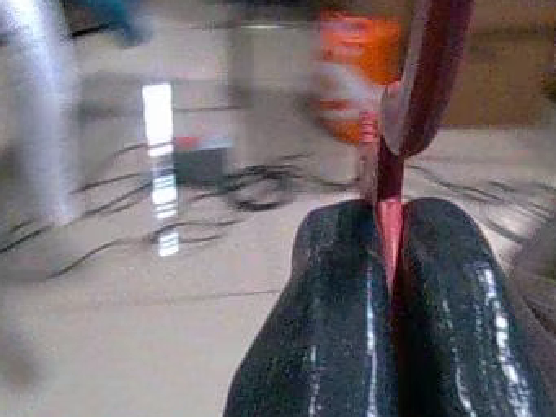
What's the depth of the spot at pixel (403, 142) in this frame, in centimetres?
8 centimetres.
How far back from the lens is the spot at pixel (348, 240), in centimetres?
8 centimetres.
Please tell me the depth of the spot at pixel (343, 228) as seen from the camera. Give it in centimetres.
8 centimetres.
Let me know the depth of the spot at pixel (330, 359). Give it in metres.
0.06 metres.
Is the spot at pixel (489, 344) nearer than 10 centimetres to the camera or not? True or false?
True.
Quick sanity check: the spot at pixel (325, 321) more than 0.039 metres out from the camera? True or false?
True.
